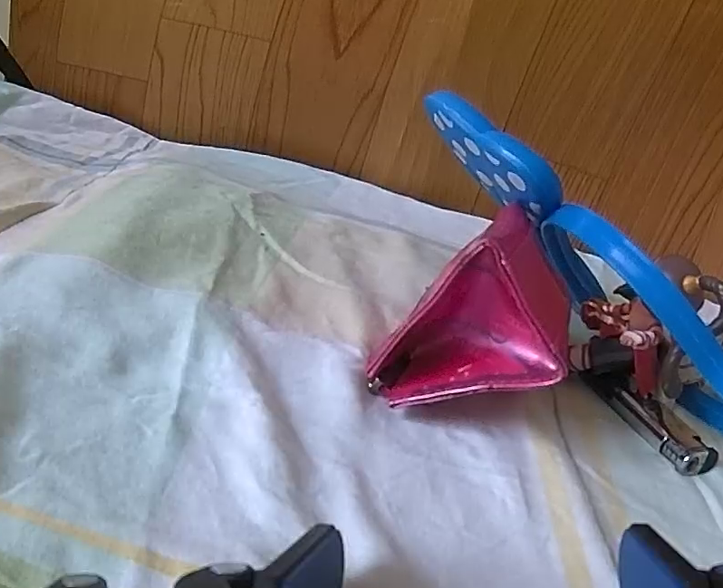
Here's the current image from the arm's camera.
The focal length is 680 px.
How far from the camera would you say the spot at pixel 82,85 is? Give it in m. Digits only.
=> 0.490
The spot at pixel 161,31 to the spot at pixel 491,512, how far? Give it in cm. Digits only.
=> 42.1
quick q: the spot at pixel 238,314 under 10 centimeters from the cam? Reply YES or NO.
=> NO
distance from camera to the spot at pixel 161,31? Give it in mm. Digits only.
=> 465
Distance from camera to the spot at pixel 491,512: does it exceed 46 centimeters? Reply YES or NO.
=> NO
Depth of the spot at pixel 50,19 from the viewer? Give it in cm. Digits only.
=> 47.1
